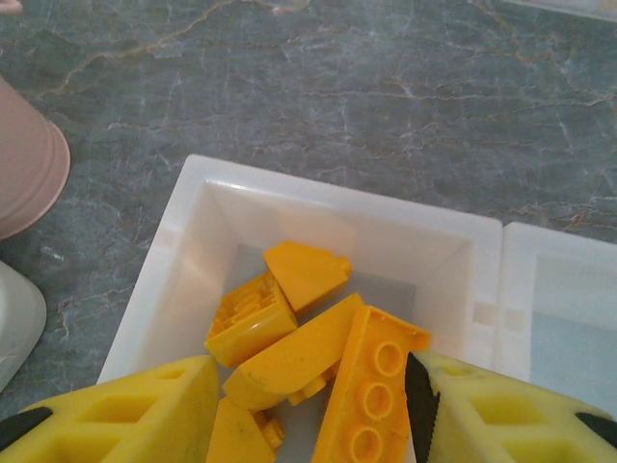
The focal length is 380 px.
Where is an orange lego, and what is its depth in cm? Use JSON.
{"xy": [292, 370], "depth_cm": 14.0}
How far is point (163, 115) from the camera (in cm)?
24.7
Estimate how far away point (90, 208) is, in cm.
22.5
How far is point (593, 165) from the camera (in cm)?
23.0
